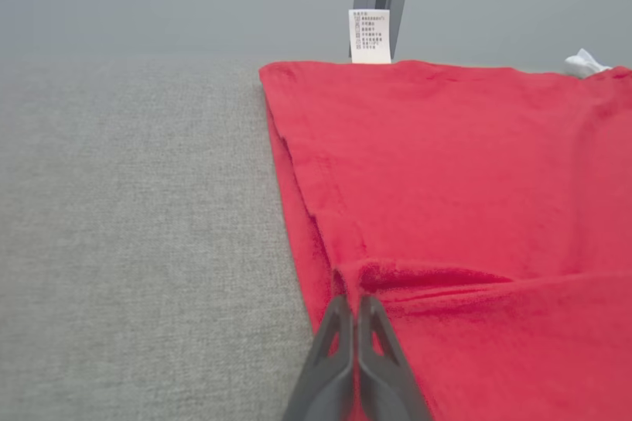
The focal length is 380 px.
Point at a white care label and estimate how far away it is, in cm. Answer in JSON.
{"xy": [367, 20], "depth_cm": 23.3}
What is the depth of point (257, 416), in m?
0.105
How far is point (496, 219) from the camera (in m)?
0.157
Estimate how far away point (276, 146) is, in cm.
18.5
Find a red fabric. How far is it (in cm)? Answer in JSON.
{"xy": [590, 229], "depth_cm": 15.8}
